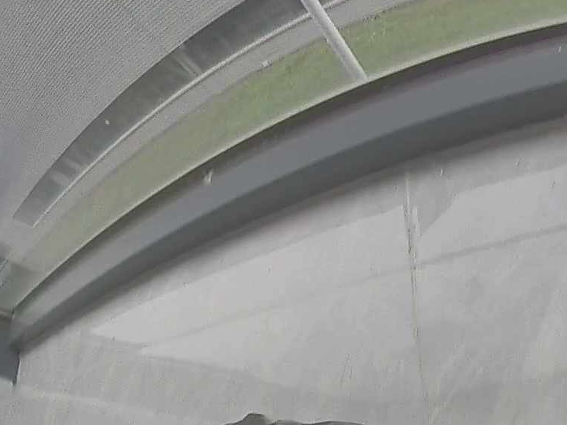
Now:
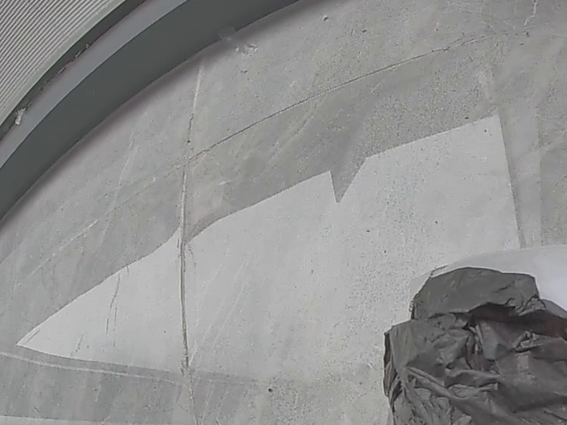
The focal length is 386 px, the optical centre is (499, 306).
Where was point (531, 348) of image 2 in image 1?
out of view
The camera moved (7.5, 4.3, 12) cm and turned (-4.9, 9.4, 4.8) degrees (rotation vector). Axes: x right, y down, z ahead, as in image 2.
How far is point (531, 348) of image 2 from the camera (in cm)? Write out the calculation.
Match in image 1: out of view, so can't triangulate
Depth by eye: about 9.2 cm
